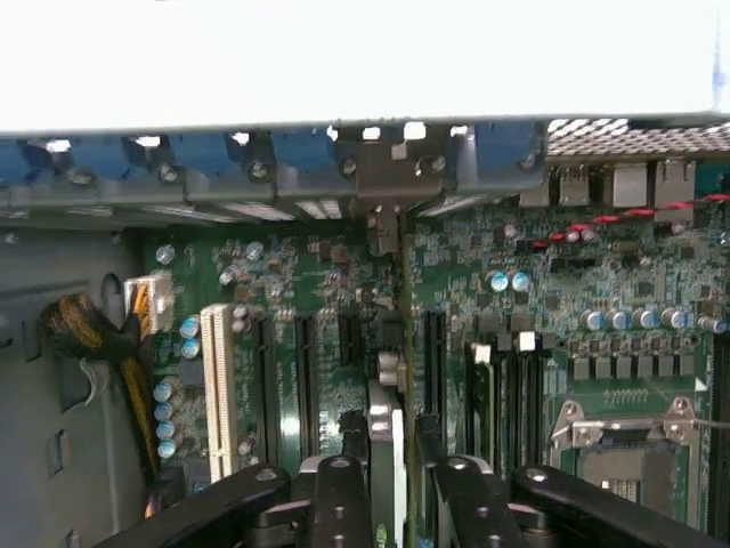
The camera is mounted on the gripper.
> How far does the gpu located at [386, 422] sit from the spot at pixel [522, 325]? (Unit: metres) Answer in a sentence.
The direct distance between the spot at pixel [522, 325] and the gpu located at [386, 422] works out to 0.093 m.
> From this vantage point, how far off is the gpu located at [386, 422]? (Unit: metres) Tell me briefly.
The gpu located at [386, 422] sits 0.150 m from the camera.
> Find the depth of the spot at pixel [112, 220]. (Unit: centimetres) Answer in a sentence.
The spot at pixel [112, 220] lies at roughly 15.1 cm from the camera.
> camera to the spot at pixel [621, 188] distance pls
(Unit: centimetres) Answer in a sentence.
Measured from the camera, the spot at pixel [621, 188] is 18.6 cm away.
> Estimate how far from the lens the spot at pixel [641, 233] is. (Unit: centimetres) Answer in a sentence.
The spot at pixel [641, 233] has a depth from the camera of 21.5 cm.
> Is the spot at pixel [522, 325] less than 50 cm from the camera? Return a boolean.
True
